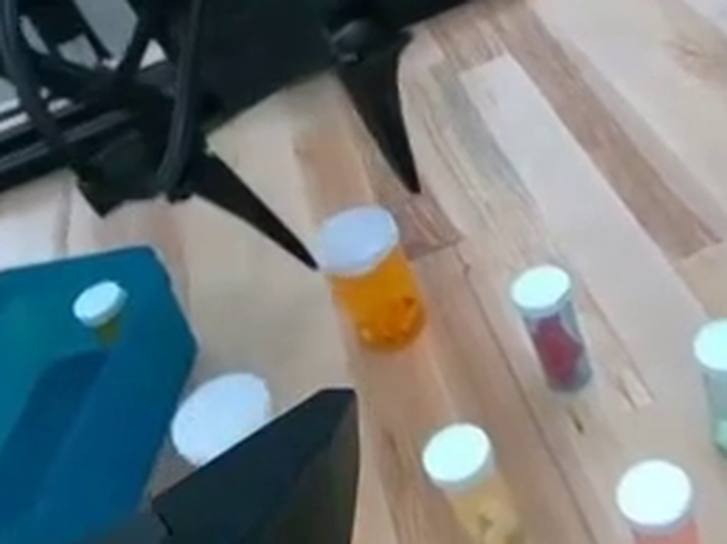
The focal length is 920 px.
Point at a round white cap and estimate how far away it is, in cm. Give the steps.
Position in the image: (456, 452)
Edge pixels: (430, 475), (486, 438)
Apparent span = √((486 - 430)² + (475 - 438)²) = 67 px
True span ≈ 2.6 cm
Depth = focal length × true span / apparent span = 920 × 2.6 / 67 = 35.7 cm
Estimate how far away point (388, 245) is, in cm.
45.6
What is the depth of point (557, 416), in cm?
43.2
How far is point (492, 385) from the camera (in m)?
0.456
